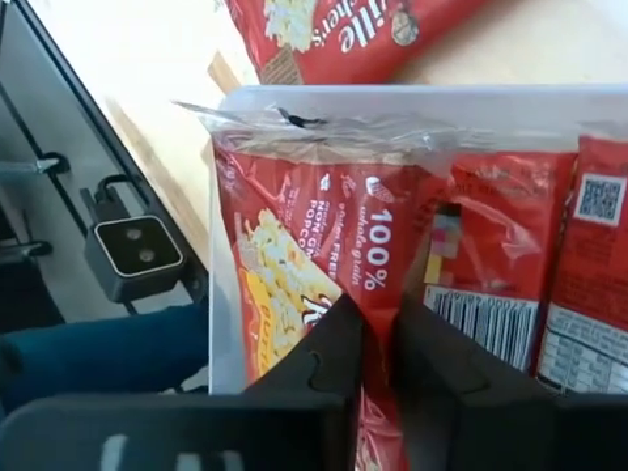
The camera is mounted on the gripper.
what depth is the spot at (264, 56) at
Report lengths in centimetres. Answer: around 20.5 cm
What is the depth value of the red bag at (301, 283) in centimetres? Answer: around 11.1 cm
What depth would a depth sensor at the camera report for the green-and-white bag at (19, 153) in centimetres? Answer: I'd need a view that shows the green-and-white bag, and this one doesn't.
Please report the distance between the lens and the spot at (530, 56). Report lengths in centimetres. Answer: around 15.4 cm
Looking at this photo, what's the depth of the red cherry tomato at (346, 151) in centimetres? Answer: I can't see the red cherry tomato here.
